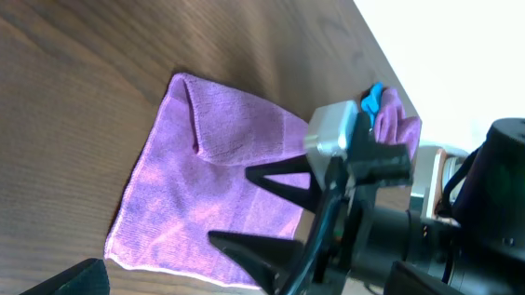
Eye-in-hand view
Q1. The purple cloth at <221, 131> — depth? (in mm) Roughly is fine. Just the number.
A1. 341

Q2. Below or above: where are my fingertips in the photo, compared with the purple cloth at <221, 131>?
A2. below

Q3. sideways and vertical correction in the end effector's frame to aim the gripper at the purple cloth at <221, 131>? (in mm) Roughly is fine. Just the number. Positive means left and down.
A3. (25, 41)

